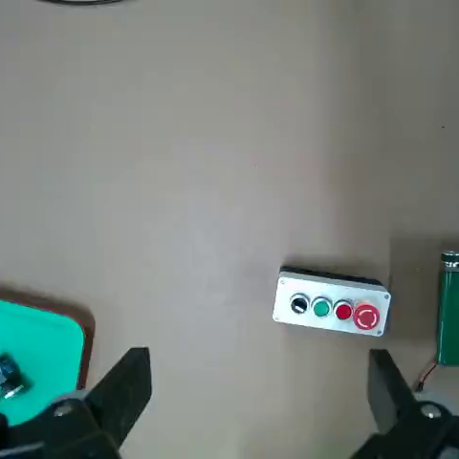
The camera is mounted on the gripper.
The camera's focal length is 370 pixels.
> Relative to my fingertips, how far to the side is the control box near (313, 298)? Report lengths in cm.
4.8 cm to the right
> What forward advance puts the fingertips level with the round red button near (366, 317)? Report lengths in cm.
About 37.2 cm
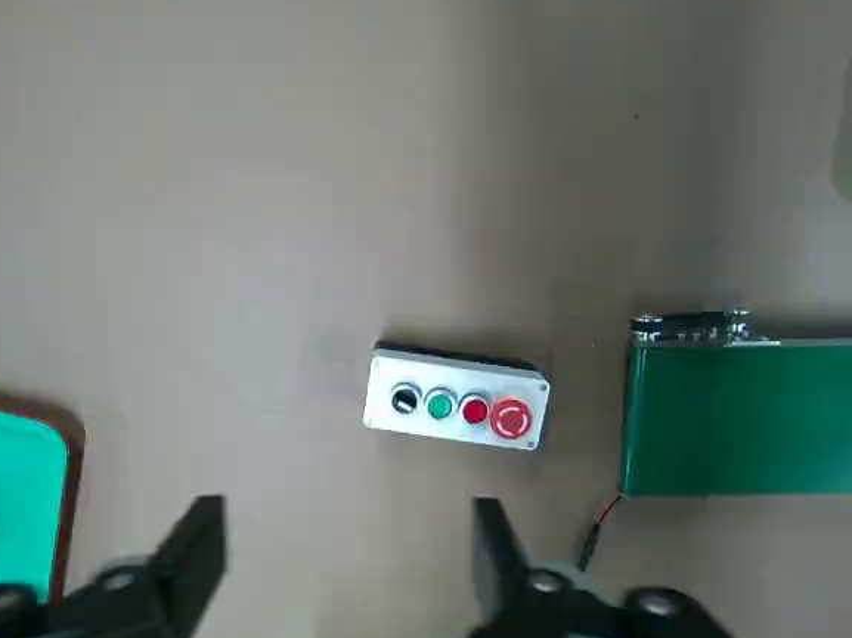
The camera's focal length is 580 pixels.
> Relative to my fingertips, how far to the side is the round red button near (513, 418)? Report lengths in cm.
12.2 cm to the right
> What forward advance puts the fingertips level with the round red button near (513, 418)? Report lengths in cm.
About 36.3 cm
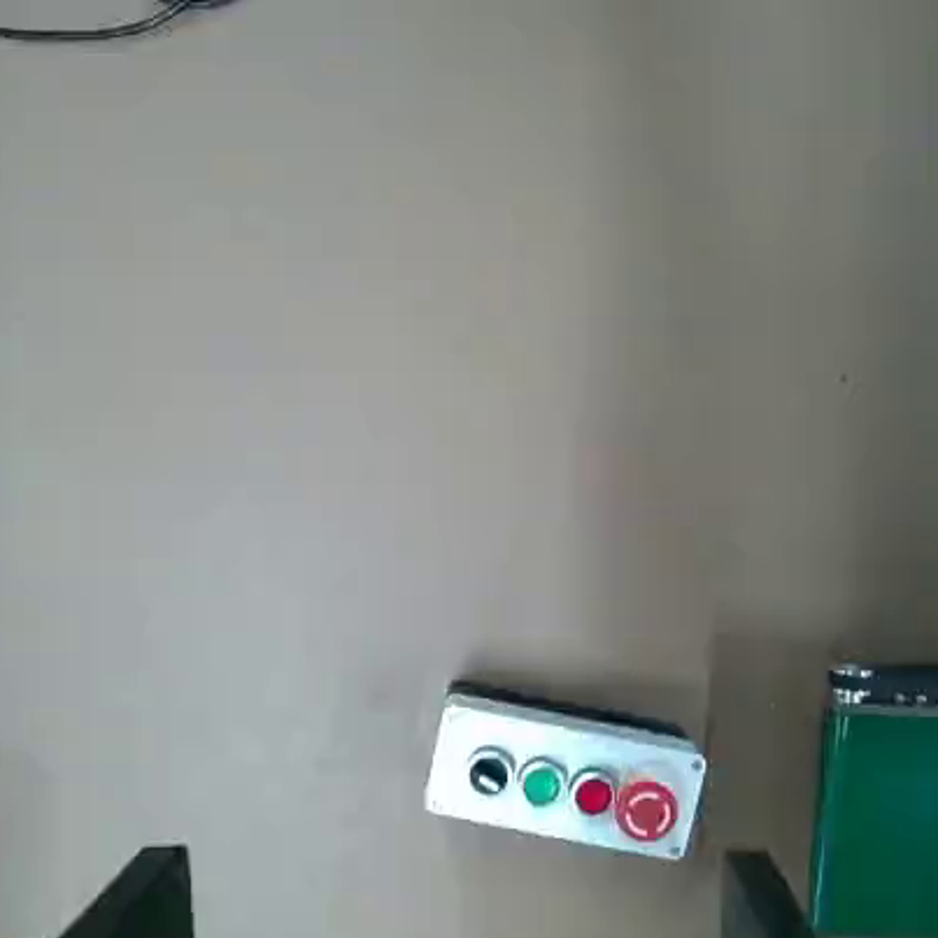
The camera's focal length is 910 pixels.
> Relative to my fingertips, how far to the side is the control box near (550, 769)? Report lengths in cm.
2.6 cm to the right
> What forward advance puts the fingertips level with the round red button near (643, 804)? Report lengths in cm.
About 38.3 cm
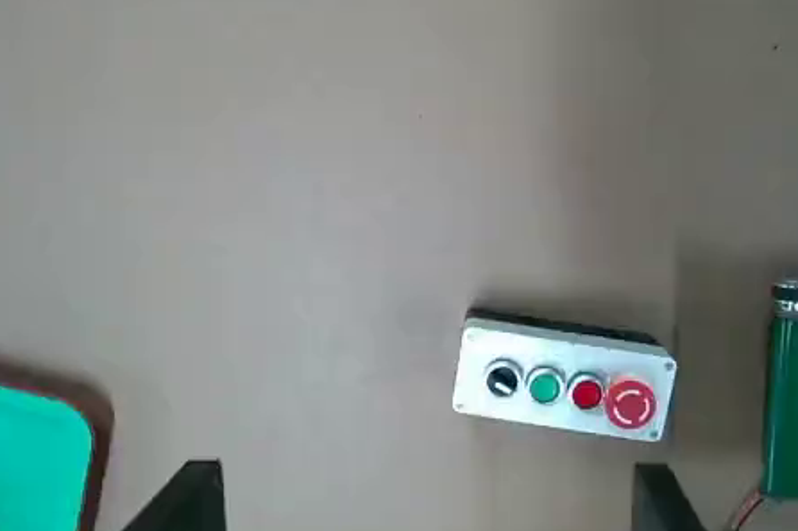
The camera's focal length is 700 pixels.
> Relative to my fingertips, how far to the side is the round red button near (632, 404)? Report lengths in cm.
12.6 cm to the right
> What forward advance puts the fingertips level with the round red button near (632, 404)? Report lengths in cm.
About 36.4 cm
